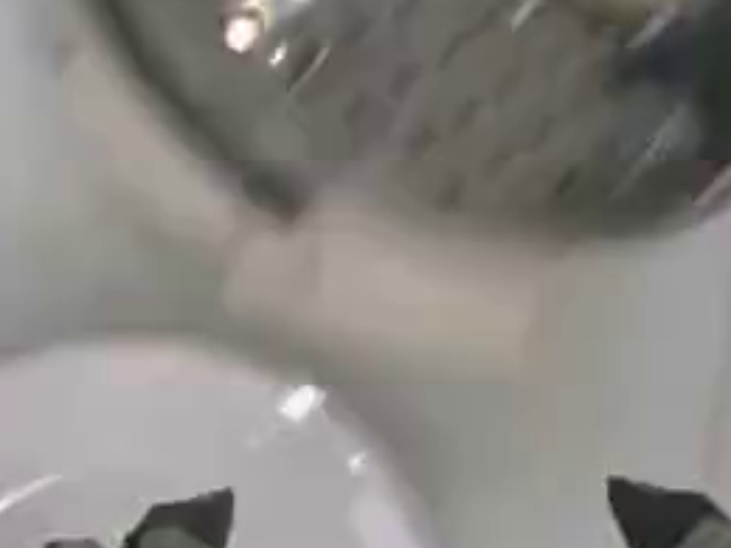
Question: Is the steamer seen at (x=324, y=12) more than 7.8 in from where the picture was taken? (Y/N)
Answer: Y

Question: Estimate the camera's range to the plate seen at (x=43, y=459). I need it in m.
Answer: Roughly 0.404 m

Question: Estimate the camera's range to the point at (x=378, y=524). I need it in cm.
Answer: Roughly 45.7 cm

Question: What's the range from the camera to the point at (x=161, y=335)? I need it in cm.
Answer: Roughly 43.6 cm

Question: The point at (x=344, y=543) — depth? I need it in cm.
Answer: Roughly 45.6 cm

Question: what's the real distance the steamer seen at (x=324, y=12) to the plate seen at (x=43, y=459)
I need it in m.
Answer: Roughly 0.229 m

